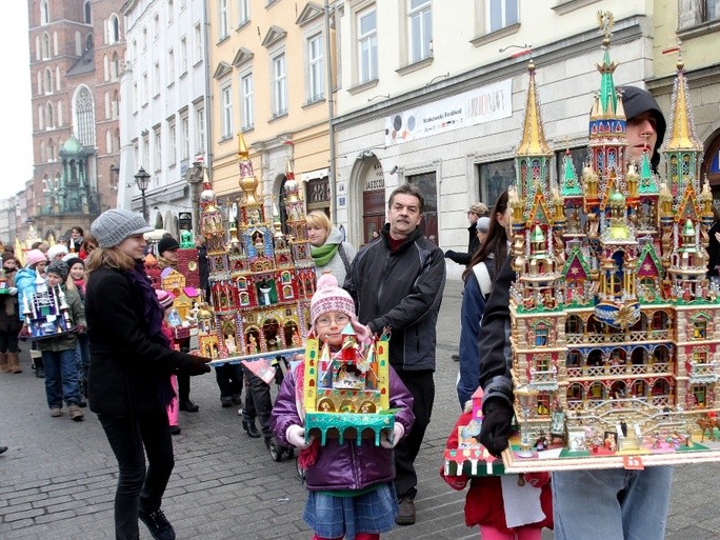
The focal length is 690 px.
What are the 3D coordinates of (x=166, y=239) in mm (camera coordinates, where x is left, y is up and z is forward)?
(2291, 362, 8142)

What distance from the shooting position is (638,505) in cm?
269

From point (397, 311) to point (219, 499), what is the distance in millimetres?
2029

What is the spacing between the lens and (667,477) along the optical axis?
2.70m

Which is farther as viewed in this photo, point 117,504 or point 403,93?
point 403,93

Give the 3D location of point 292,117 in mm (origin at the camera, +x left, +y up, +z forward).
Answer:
(2452, 5515, 24794)

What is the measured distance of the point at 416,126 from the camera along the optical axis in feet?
60.7

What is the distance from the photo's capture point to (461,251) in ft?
55.9

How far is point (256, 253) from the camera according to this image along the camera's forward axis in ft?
18.4

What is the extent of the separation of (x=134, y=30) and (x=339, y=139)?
3020 centimetres

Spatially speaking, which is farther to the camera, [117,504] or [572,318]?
[117,504]

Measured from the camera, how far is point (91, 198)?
71392 mm

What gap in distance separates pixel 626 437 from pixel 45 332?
23.5 feet

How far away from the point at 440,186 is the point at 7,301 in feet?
34.6

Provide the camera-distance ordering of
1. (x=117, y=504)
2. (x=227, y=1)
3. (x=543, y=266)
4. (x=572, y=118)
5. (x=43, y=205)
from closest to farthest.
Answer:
(x=543, y=266), (x=117, y=504), (x=572, y=118), (x=227, y=1), (x=43, y=205)

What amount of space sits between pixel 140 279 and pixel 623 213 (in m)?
2.83

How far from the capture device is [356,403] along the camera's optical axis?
3.28 m

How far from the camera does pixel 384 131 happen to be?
19.9 metres

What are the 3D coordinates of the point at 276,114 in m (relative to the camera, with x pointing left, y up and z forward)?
(3.18, 5.92, 26.06)

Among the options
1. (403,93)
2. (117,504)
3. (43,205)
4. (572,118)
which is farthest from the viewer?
(43,205)

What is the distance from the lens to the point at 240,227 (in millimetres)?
5637

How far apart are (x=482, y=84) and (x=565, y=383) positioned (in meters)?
14.7

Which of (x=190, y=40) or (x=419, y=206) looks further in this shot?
(x=190, y=40)
